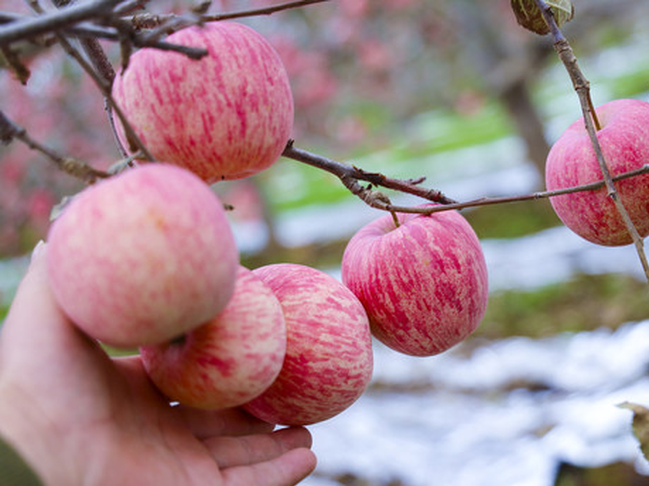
Is it pixel (x=627, y=136) or the apple at (x=143, y=256) that's closer to the camera?

apple at (x=143, y=256)

What's farther from the viewpoint: the thin twig at (x=439, y=197) or pixel (x=159, y=58)?

thin twig at (x=439, y=197)

Find the distance between the apple at (x=143, y=256) and the thin twig at (x=439, y=197). Use millimeters. Leave out the unit.

215

Could you estimate how far pixel (x=195, y=230) is from the camera, in millimeters? Leave out the unit.

453

How far are pixel (x=627, y=136) and pixel (x=178, y=101) from each other, in millimeters? Leave out the unit.

248

